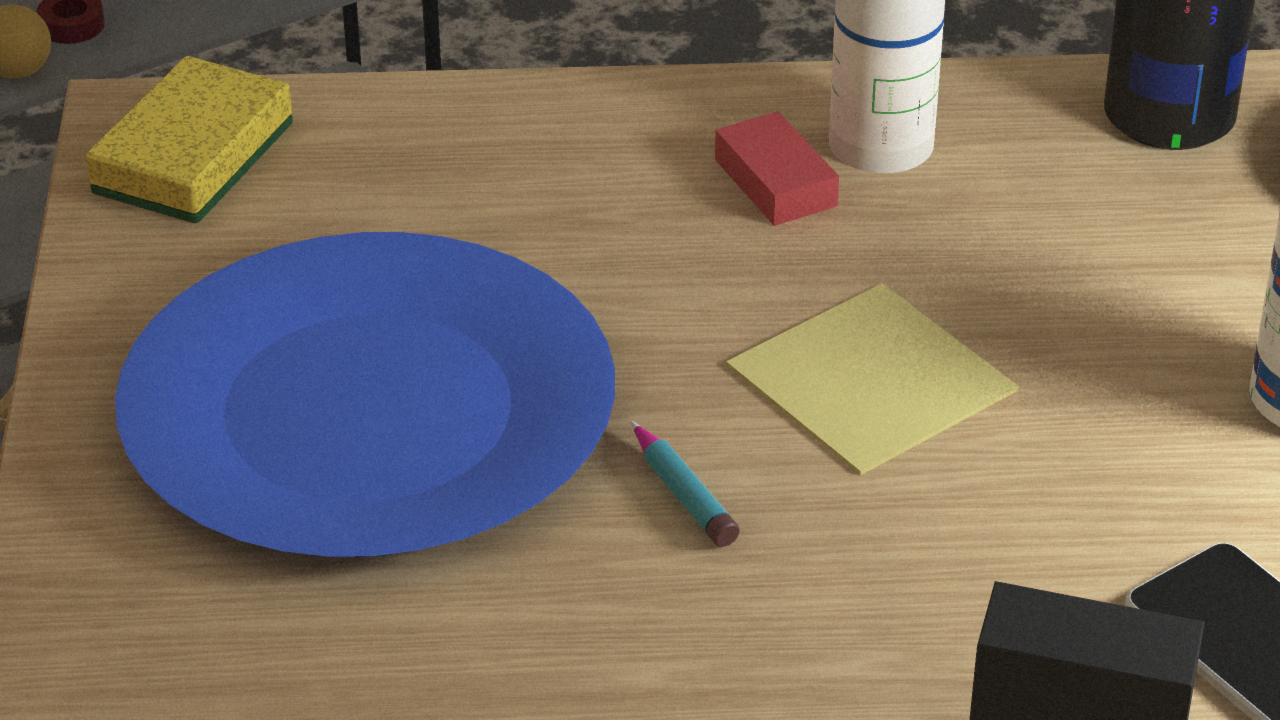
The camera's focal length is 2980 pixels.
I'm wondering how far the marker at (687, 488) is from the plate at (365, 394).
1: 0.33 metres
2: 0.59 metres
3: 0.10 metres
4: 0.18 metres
4

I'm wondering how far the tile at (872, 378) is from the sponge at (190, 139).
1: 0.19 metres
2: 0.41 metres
2

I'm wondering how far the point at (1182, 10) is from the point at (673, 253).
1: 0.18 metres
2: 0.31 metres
2

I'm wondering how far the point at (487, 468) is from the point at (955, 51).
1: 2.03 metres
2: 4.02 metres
1

